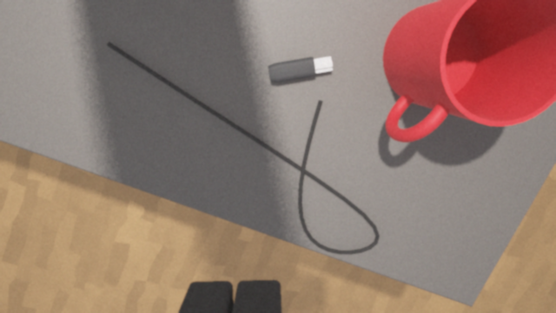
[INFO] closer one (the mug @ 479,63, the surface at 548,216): the mug @ 479,63
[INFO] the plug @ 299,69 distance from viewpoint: 33.5 centimetres
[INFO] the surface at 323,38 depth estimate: 34.1 centimetres
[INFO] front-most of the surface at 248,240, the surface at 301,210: the surface at 301,210
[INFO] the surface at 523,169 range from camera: 38.2 centimetres
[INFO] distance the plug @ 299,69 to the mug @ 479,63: 15.9 centimetres
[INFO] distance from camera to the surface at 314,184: 37.4 centimetres
